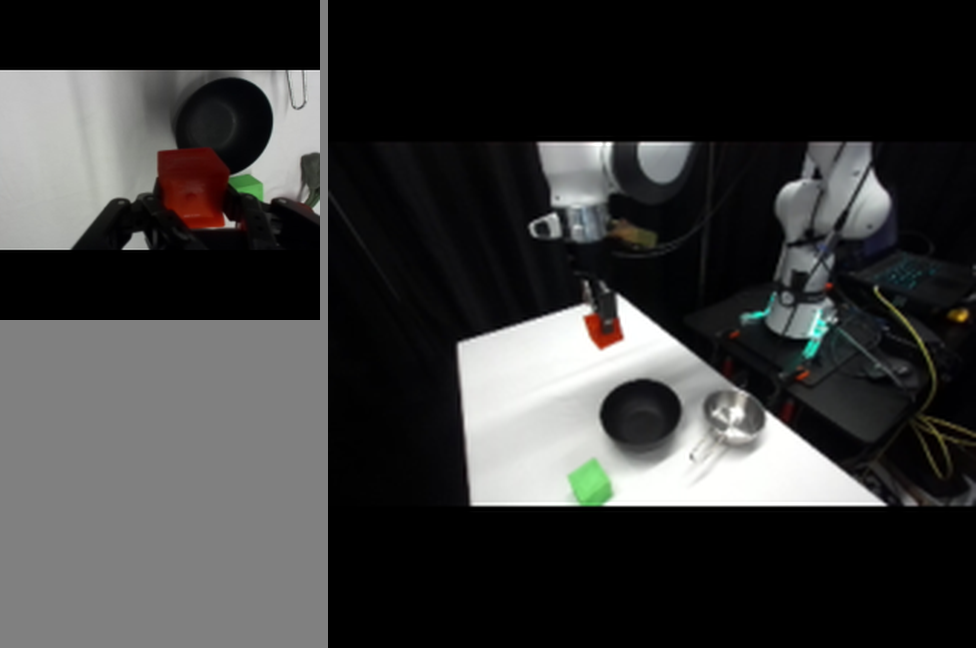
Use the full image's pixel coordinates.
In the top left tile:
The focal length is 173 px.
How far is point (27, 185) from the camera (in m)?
0.376
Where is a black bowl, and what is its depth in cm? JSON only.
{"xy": [225, 122], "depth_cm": 35.8}
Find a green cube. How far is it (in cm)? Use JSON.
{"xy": [246, 186], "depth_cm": 35.9}
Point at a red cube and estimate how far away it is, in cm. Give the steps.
Position in the image: (192, 189)
Endpoints: (162, 188), (225, 188)
Size in pixels = 225 - 162 = 63 px
Real size ≈ 4.8 cm
Distance = focal length · real size / size in pixels = 173 · 4.8 / 63 = 13.2 cm
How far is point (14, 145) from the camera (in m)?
0.348
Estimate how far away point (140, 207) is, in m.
0.113
